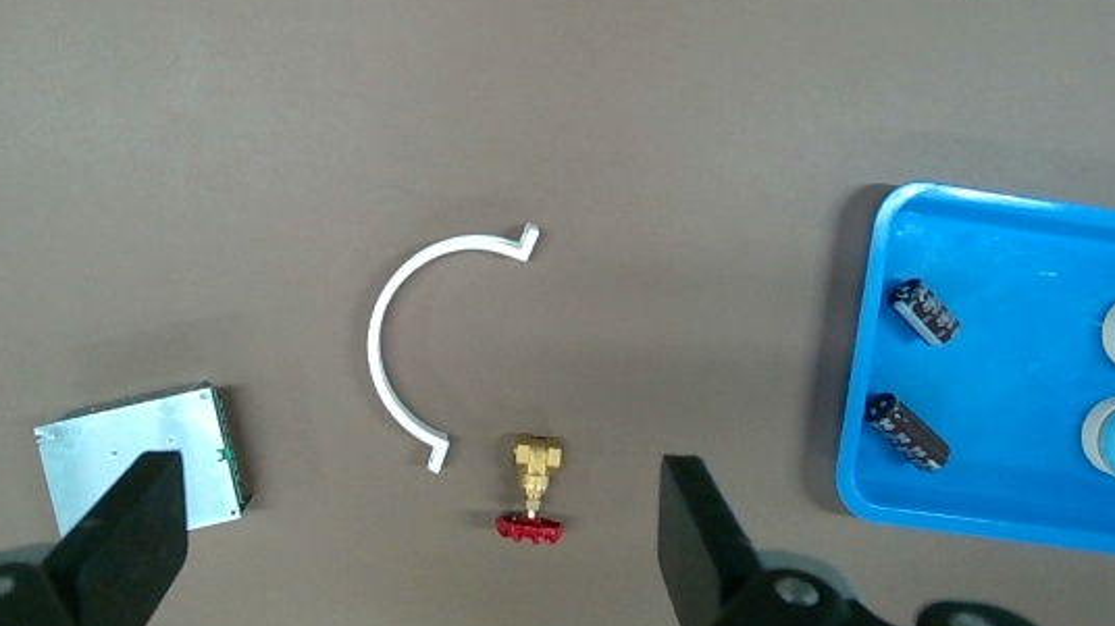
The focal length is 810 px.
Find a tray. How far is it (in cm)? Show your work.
Position in the image: (1032, 273)
Endpoints: (980, 533), (1023, 199)
Apparent size = √((1023 - 980)² + (533 - 199)²) = 337 px
Physical size ≈ 25.9 cm
Distance from the camera = focal length × physical size / apparent size = 810 × 25.9 / 337 = 62.3 cm
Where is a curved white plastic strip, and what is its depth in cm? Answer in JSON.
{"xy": [519, 248], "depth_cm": 60.2}
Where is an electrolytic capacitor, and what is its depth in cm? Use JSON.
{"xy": [889, 414], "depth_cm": 61.2}
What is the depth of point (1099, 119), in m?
0.646
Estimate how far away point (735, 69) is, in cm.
63.3
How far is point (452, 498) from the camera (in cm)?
62.6
